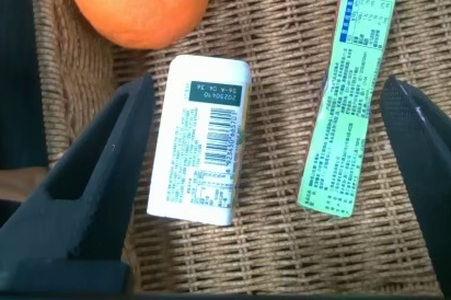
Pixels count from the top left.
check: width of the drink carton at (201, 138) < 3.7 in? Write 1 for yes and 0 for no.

1

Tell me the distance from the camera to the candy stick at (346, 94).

Looking through the camera, the candy stick at (346, 94) is about 7.4 in away.

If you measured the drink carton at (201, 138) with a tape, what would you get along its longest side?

Along its longest axis, the drink carton at (201, 138) measures 3.1 in.

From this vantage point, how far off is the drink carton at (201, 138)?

Along the camera's viewing axis, the drink carton at (201, 138) is 6.7 in out.

